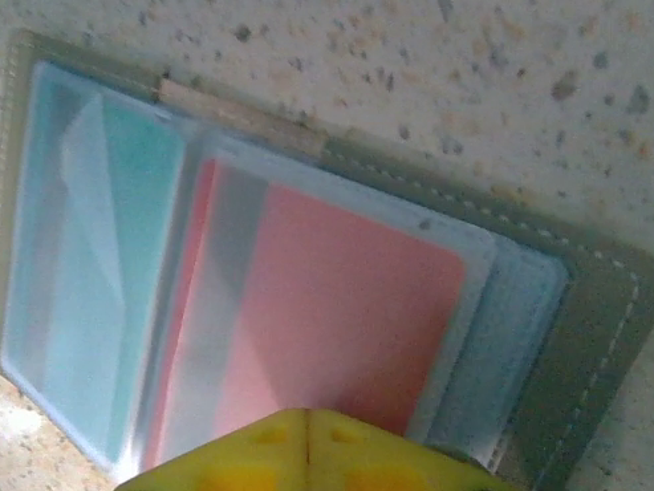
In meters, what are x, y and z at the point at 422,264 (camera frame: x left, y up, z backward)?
(-0.015, -0.003, -0.083)

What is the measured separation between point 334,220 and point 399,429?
0.04 m

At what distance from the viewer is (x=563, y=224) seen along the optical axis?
0.08 meters

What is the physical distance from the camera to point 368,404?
0.09 m

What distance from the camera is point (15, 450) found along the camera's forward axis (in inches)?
6.78

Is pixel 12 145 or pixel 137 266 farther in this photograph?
pixel 12 145

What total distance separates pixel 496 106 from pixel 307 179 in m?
0.03

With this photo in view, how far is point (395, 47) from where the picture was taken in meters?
0.09

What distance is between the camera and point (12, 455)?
0.17 metres

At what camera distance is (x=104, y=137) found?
4.56 inches

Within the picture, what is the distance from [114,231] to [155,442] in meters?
0.05

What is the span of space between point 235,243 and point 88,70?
0.07 m

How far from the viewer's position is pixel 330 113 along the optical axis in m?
0.10

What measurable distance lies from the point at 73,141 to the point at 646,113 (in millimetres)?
116

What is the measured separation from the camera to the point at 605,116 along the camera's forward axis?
7.6 cm

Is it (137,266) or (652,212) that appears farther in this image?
(137,266)

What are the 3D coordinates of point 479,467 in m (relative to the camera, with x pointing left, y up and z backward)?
(-0.023, -0.034, -0.080)

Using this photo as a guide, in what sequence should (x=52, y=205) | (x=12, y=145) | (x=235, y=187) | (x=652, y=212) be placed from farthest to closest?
(x=12, y=145) > (x=52, y=205) > (x=235, y=187) > (x=652, y=212)

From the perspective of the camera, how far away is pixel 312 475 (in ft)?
0.22

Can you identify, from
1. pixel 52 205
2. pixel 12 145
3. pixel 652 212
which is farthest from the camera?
pixel 12 145

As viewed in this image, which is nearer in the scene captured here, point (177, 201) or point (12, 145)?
point (177, 201)

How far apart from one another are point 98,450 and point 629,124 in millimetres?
136

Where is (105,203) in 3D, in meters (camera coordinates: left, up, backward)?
(0.051, 0.010, -0.117)
